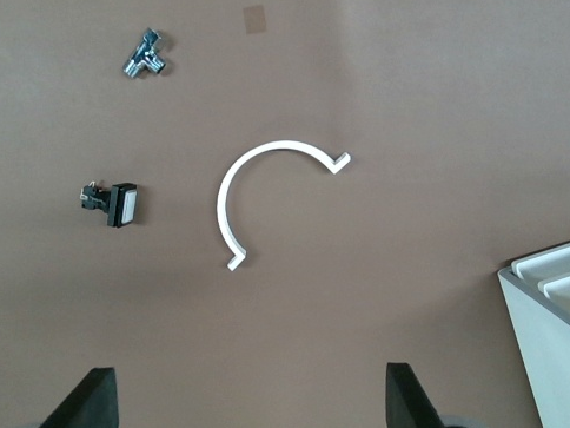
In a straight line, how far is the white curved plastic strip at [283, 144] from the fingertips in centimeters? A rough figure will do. 40 centimeters
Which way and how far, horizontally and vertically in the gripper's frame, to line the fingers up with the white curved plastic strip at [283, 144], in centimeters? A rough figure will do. 1 centimeter right, 10 centimeters up
